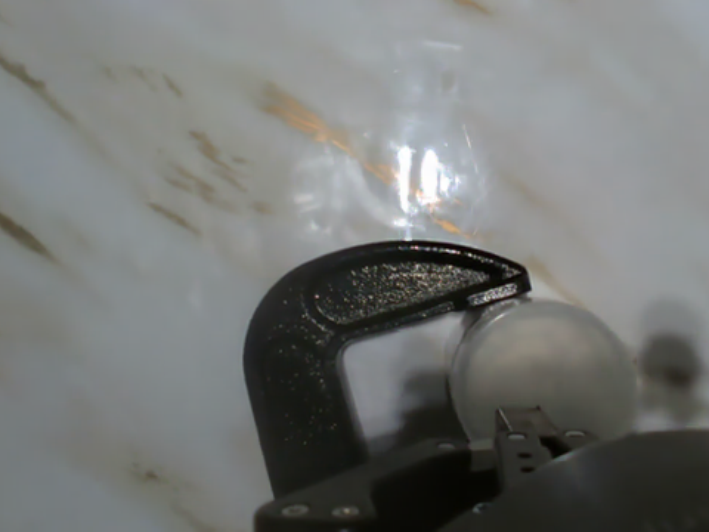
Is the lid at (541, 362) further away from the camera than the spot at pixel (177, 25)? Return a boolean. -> False
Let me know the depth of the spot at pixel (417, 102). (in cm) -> 32.4
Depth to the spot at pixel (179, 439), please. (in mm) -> 332
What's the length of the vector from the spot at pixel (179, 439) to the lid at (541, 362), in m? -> 0.183
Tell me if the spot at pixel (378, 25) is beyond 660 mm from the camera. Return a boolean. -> False
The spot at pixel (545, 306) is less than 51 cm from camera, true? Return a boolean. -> True
